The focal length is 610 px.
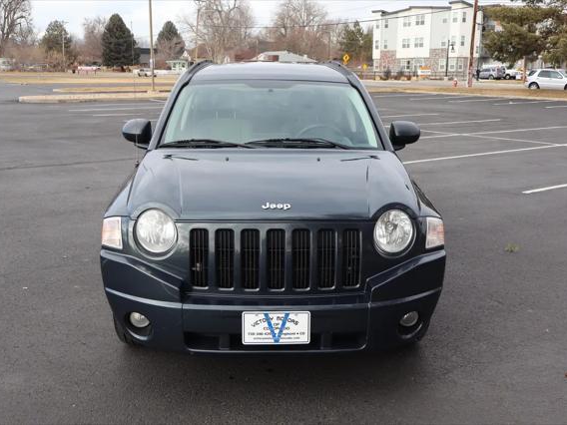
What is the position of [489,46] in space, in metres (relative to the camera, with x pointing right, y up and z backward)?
(12.74, 10.27, -37.90)

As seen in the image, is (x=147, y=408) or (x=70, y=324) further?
(x=70, y=324)

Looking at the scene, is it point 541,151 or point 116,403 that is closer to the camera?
point 116,403

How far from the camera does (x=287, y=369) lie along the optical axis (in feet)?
11.7

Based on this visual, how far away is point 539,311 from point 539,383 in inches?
46.3

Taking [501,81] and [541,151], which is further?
[501,81]

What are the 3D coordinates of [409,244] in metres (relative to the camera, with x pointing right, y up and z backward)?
(0.65, -0.17, -3.16)

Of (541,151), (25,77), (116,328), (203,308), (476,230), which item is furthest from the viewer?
(25,77)

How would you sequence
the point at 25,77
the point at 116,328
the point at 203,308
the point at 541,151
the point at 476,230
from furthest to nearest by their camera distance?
1. the point at 25,77
2. the point at 541,151
3. the point at 476,230
4. the point at 116,328
5. the point at 203,308

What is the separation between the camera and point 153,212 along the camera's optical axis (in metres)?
3.11

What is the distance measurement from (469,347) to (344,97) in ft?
6.67

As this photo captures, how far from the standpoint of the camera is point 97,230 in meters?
6.51

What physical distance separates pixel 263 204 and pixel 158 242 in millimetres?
563

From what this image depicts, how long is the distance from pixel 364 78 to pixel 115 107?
188 feet

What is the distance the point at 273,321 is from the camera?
9.64 ft

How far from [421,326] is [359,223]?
686 millimetres

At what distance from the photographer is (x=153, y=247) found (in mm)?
3069

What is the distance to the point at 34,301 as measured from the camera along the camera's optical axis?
452cm

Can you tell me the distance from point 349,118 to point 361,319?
6.32 ft

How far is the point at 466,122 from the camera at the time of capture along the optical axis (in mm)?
20870

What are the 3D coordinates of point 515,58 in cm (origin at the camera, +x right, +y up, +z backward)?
(1434, 953, -3792)

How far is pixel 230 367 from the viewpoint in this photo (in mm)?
3571

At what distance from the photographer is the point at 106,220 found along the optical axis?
3.24m
